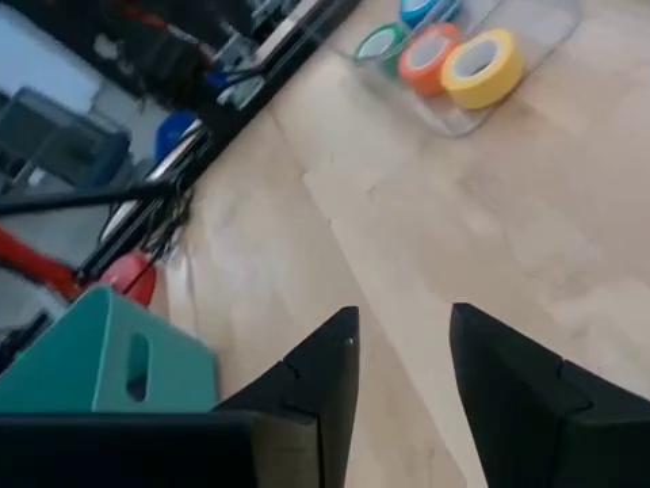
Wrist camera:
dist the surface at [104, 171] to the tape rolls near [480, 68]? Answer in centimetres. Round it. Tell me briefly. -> Best guess: 329 centimeters.
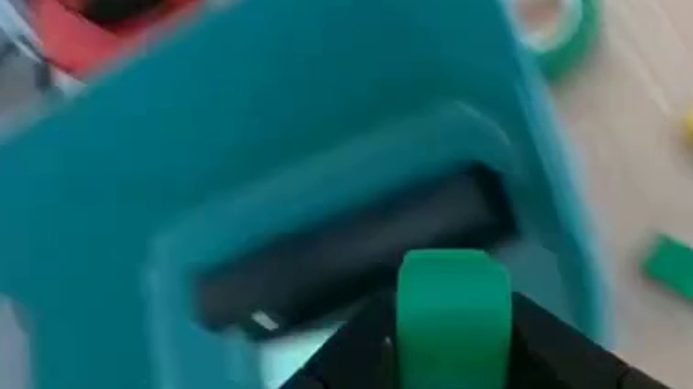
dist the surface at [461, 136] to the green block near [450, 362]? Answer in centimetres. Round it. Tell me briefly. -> Best guess: 22 centimeters.
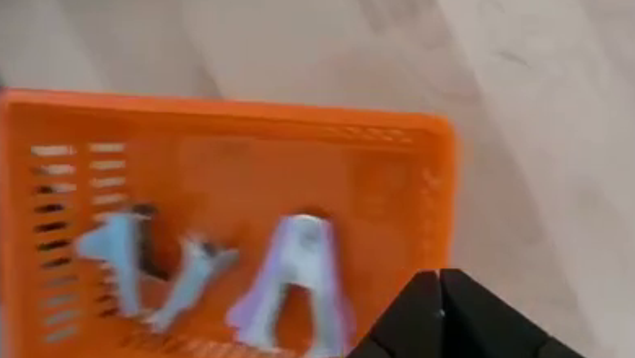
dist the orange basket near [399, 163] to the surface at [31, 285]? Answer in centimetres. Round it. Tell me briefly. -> Best guess: 14 centimeters.
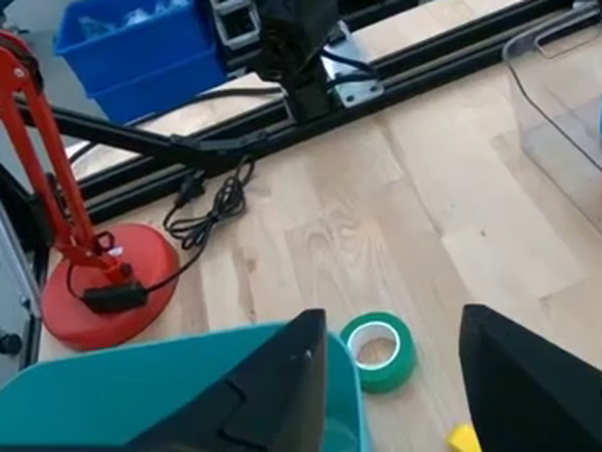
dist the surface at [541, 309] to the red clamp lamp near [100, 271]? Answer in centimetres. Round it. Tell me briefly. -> Best guess: 41 centimeters.
